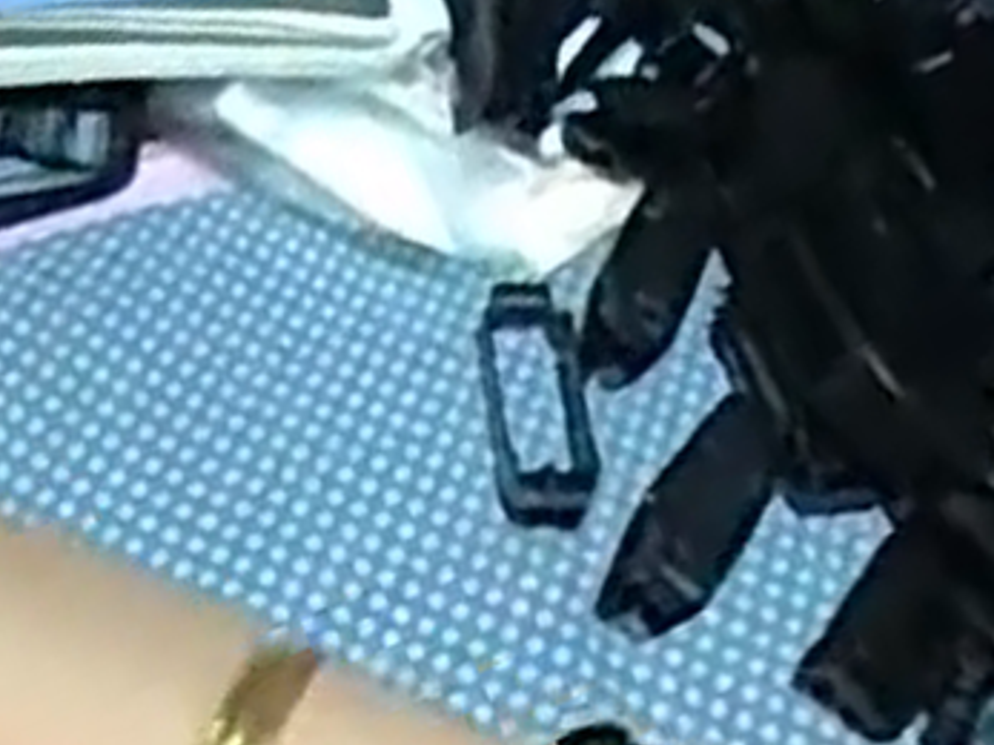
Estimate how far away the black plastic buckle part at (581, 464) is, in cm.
41.7
